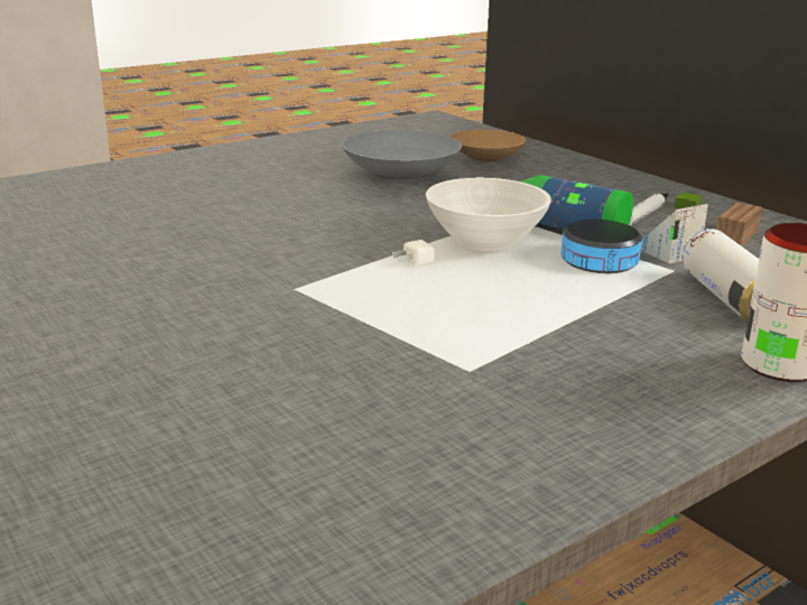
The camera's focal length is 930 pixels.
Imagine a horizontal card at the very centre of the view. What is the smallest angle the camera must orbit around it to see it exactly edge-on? 24 degrees.
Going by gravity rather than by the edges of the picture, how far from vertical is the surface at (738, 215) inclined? 88 degrees.
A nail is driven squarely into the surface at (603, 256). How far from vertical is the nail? 90 degrees.
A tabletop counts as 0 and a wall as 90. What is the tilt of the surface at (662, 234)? 90 degrees.
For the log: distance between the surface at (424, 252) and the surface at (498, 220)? 8.6 cm.
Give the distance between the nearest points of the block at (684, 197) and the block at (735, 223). 6.2 cm.
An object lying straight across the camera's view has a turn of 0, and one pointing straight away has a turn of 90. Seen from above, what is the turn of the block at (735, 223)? 55 degrees.
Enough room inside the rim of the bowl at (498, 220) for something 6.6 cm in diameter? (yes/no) Yes.
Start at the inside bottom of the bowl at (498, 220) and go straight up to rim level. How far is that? 5.0 cm.
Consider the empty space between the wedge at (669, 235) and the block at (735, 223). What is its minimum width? 5.0 cm.
